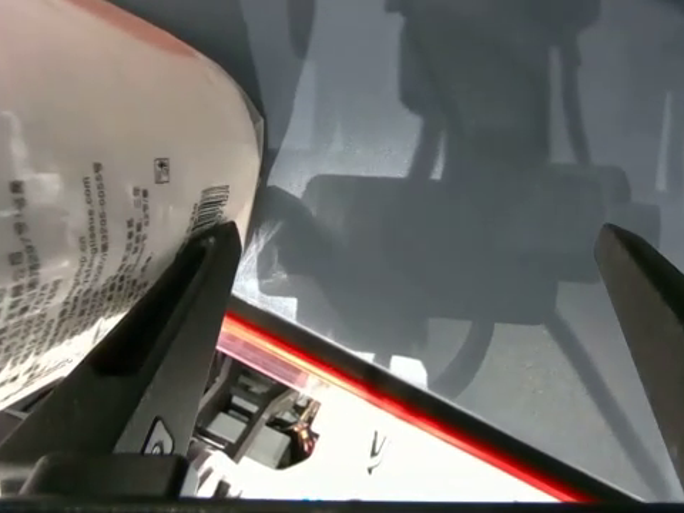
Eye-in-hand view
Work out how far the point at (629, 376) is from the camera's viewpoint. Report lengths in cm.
14.1 centimetres from the camera.
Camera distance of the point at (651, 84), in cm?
I'd say 12.4 centimetres.
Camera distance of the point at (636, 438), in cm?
14.5 centimetres.
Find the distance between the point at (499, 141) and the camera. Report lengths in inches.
Its depth is about 5.3 inches.
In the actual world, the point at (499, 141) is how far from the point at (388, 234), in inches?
Approximately 1.7 inches.
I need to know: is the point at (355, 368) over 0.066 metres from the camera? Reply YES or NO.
YES
